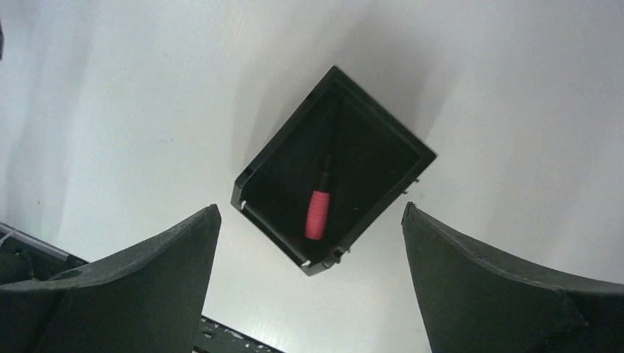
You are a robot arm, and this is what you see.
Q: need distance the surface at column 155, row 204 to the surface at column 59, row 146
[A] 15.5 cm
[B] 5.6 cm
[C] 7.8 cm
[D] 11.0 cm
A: A
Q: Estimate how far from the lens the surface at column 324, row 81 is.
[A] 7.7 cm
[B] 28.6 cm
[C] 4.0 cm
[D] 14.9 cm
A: B
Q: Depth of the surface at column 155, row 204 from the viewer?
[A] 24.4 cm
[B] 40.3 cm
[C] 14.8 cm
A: B
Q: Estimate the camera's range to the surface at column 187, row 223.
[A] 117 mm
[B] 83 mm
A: A
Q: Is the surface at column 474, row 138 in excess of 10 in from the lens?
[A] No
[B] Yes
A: B
